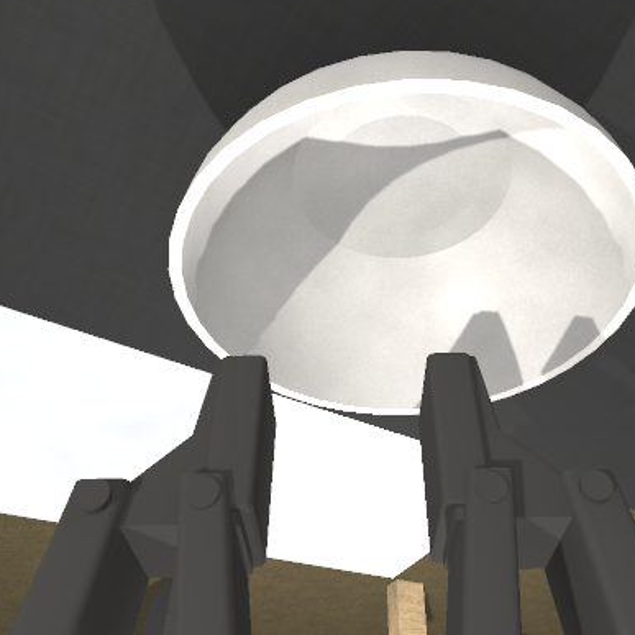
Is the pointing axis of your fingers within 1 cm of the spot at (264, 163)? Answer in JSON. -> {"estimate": false}
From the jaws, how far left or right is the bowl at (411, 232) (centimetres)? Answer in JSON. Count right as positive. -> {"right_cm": 1.9}
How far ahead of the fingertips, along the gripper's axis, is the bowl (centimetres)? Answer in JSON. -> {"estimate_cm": 8.3}
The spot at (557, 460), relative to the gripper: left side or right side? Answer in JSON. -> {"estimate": "right"}
